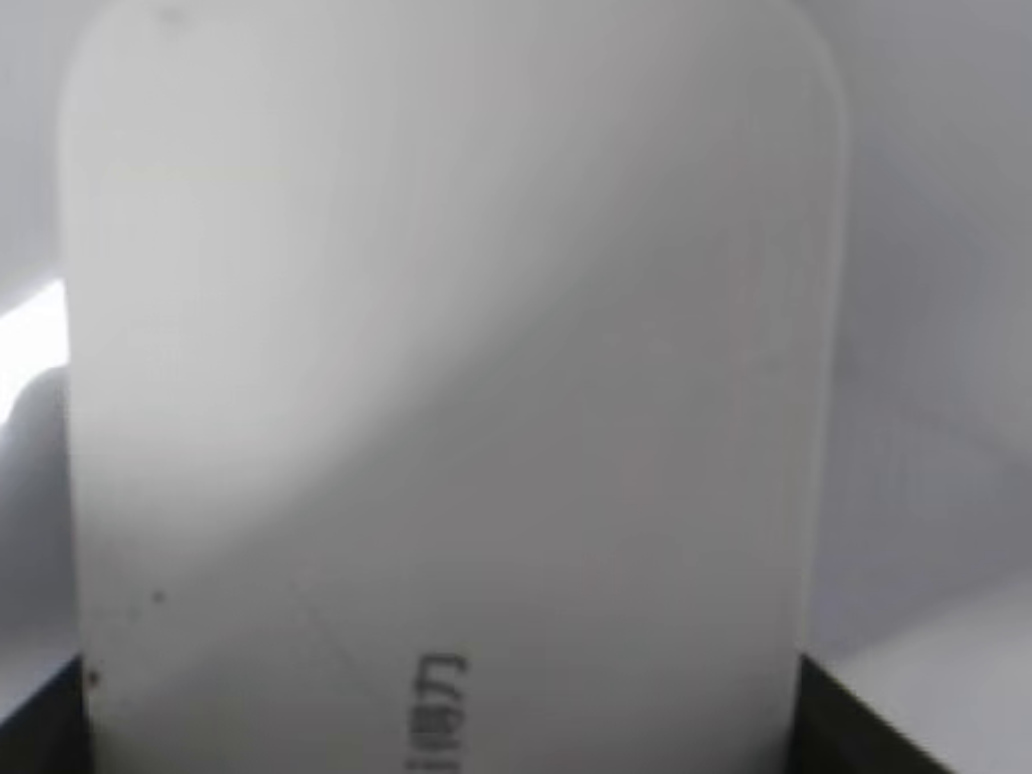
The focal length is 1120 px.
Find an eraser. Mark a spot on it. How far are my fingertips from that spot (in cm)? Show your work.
Where the fingertips would meet: at (430, 706), depth ≈ 12.1 cm
Eraser: at (437, 423), depth ≈ 8.8 cm
Ahead = object depth - fingertip depth = 8.8 - 12.1 = -3.3 cm
Right of the fingertips ≈ 0.1 cm
Down from the fingertips ≈ -2.9 cm
Total distance = sqrt(ahead^2 + right^2 + down^2) = sqrt((-3.3)^2 + 0.1^2 + (-2.9)^2) = 4.4 cm
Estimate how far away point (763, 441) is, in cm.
9.0
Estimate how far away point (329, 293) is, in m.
0.086
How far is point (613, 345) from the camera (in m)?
0.087
